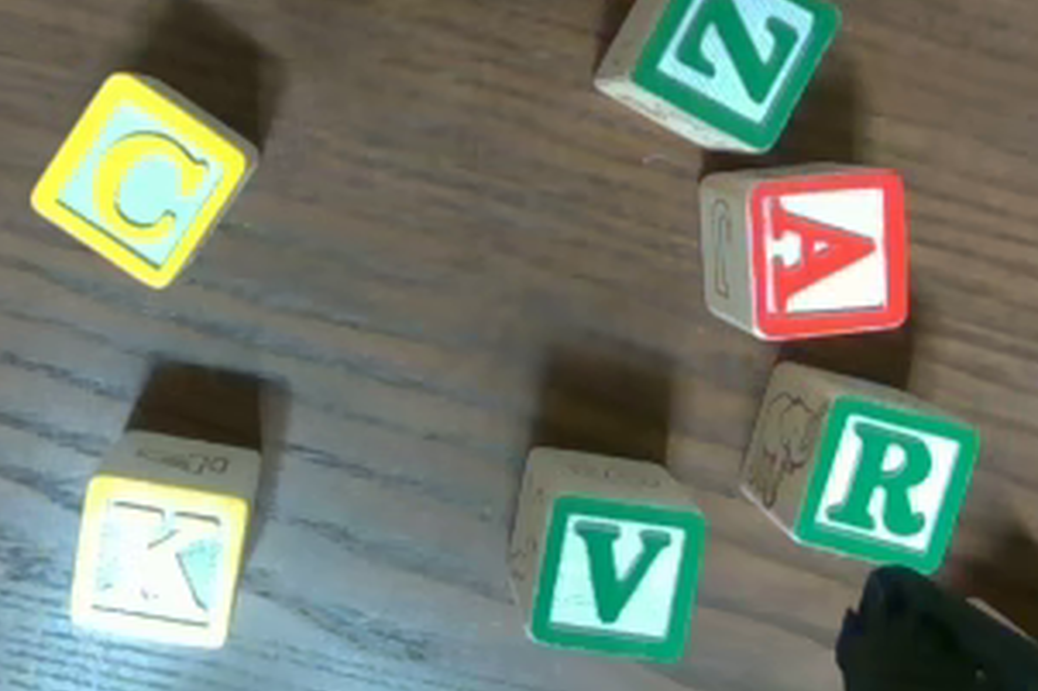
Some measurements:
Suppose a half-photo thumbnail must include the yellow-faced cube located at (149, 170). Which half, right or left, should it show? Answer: left
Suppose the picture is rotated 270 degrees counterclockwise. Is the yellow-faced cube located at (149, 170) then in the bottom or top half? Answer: top
